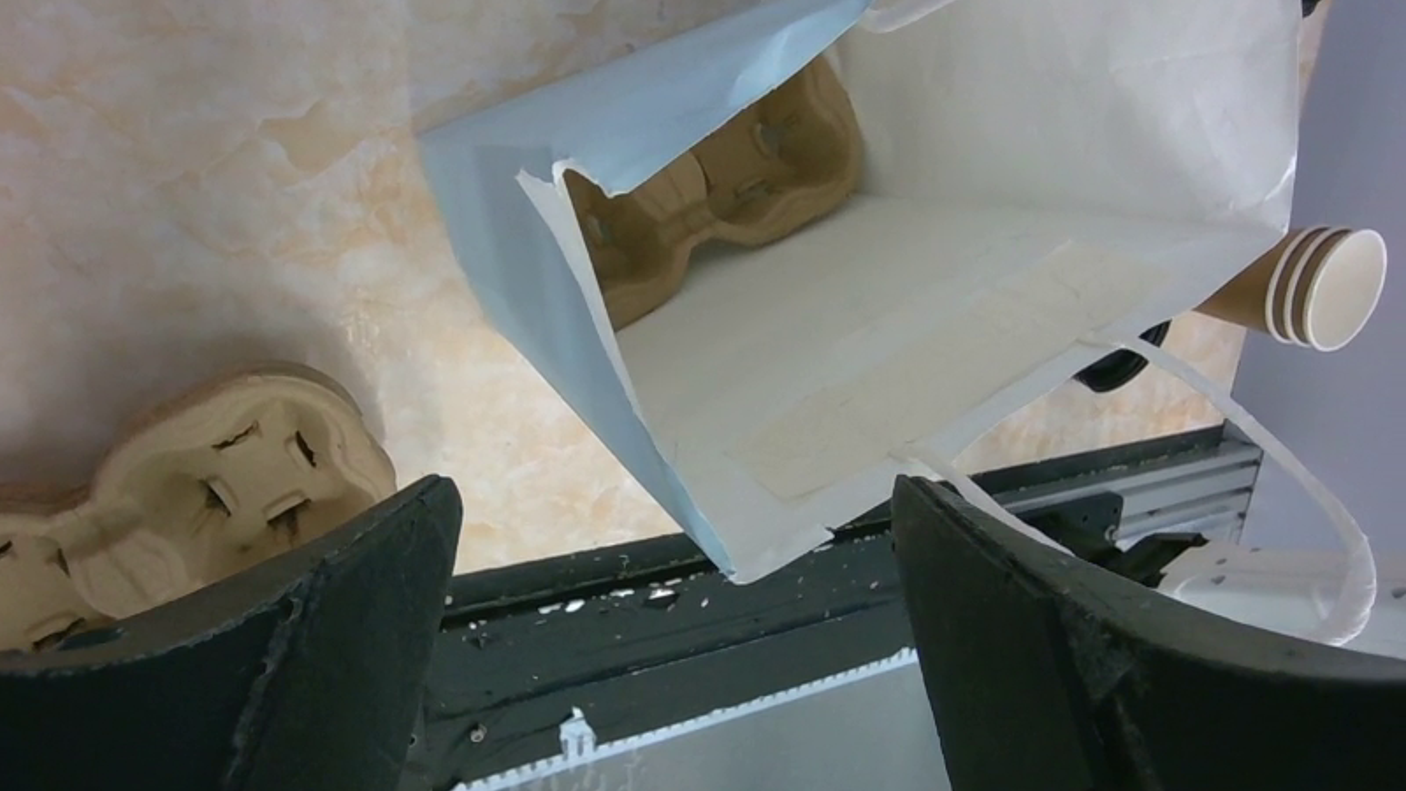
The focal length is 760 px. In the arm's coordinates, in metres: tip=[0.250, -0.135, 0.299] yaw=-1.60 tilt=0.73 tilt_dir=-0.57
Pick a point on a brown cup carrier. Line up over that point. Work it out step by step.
Brown cup carrier: pixel (248, 464)
Where the gripper would land: (447, 302)
Gap right in the image ≈ -0.100 m
Gap up in the image ≈ -0.067 m
Image right, in the arm's axes = (cos(yaw), sin(yaw)) = (cos(-1.60), sin(-1.60)) = (-0.029, -1.000)
Image up, in the arm's axes = (-sin(yaw), cos(yaw)) = (1.000, -0.029)
Move = gap right × image right + gap up × image up = -0.100 × (-0.029, -1.000) + (-0.067) × (1.000, -0.029) = (-0.064, 0.102) m
Goal = tip + move = (0.250, -0.135) + (-0.064, 0.102) = (0.186, -0.033) m
Length of the move = √((-0.064)² + 0.102²) = 0.120 m
Lined up before moving (within 0.02 m)? 0.120 ≥ 0.02, so no
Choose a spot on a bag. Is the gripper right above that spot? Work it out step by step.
Bag: pixel (1078, 95)
Where the gripper would land: (447, 302)
Gap right in the image ≈ 0.196 m
Gap up in the image ≈ 0.092 m
Image right, in the arm's axes = (cos(yaw), sin(yaw)) = (cos(-1.60), sin(-1.60)) = (-0.029, -1.000)
Image up, in the arm's axes = (-sin(yaw), cos(yaw)) = (1.000, -0.029)
Move = gap right × image right + gap up × image up = 0.196 × (-0.029, -1.000) + 0.092 × (1.000, -0.029) = (0.086, -0.199) m
Goal = tip + move = (0.250, -0.135) + (0.086, -0.199) = (0.336, -0.334) m
Length of the move = √(0.086² + (-0.199)²) = 0.217 m
Lined up (within 0.02 m)? 0.217 ≥ 0.02, so no
